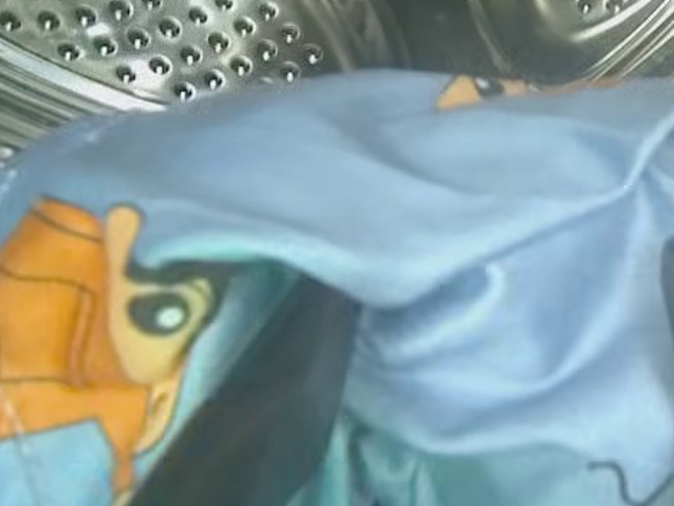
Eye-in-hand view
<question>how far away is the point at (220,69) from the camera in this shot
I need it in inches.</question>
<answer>14.6 inches</answer>
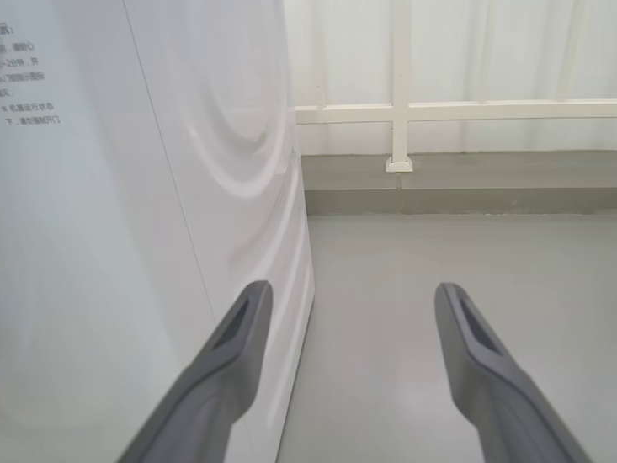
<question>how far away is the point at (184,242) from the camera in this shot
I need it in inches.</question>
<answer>11.8 inches</answer>
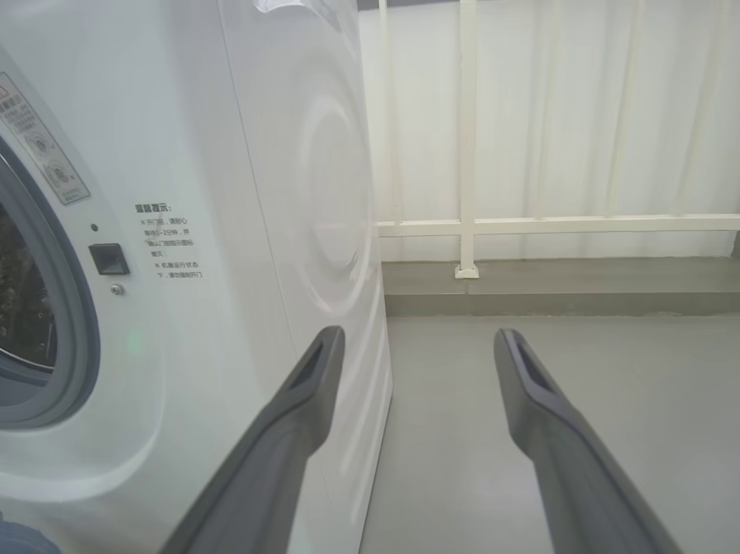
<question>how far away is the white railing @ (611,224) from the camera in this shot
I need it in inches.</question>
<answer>41.6 inches</answer>
